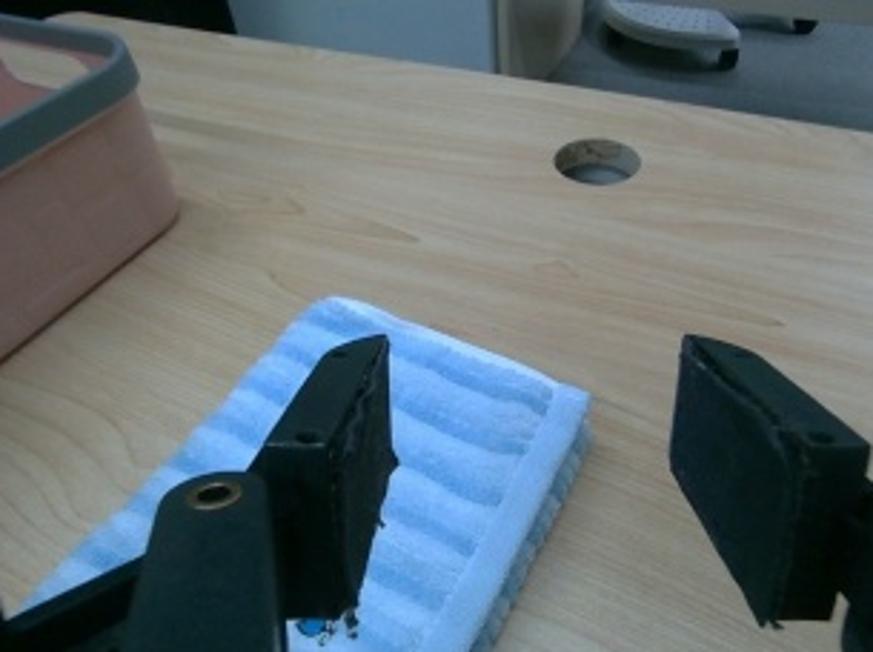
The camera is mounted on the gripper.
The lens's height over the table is 19.6 centimeters.
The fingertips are 10.9 centimeters off the table.
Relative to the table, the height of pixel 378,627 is 1.7 centimeters.
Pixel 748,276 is 0.0 centimeters above the table.
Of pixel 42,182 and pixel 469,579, pixel 469,579 is lower.
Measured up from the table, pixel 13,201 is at 6.0 centimeters.
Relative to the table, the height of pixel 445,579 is 1.9 centimeters.
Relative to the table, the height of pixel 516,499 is 2.3 centimeters.
